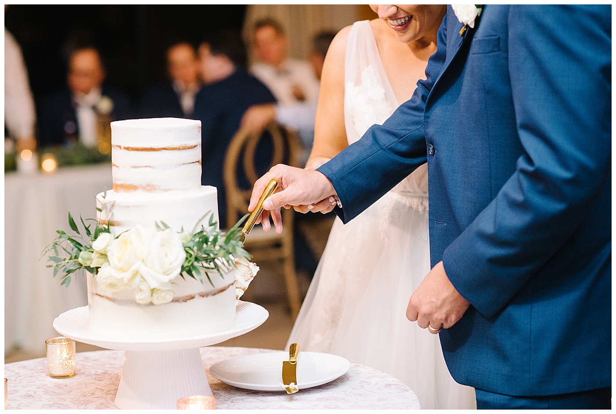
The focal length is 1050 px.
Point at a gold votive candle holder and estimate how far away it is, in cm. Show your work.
Position in the image: (61, 357)
Edges: (58, 336), (63, 378)
Apparent size = √((63 − 58)² + (378 − 336)²) = 42 px
Real size ≈ 7.8 cm
Depth = focal length × real size / apparent size = 1050 × 7.8 / 42 = 195.0 cm
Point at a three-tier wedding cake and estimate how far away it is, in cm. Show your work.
Position in the image: (144, 205)
Edges: (154, 120), (161, 338)
Apparent size = √((161 − 154)² + (338 − 120)²) = 218 px
Real size ≈ 35.9 cm
Depth = focal length × real size / apparent size = 1050 × 35.9 / 218 = 172.9 cm
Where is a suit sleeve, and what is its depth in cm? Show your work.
Position in the image: (549, 151)
Edges: (492, 314), (588, 8)
Apparent size = √((588 − 492)² + (314 − 8)²) = 321 px
Real size ≈ 49.7 cm
Depth = focal length × real size / apparent size = 1050 × 49.7 / 321 = 162.6 cm
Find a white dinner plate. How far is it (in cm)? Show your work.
Position in the image: (272, 369)
Edges: (210, 373), (350, 366)
Apparent size = √((350 − 210)² + (373 − 366)²) = 140 px
Real size ≈ 25.8 cm
Depth = focal length × real size / apparent size = 1050 × 25.8 / 140 = 193.5 cm
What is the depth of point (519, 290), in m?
1.75
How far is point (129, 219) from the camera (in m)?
1.73
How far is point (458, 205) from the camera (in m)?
1.81
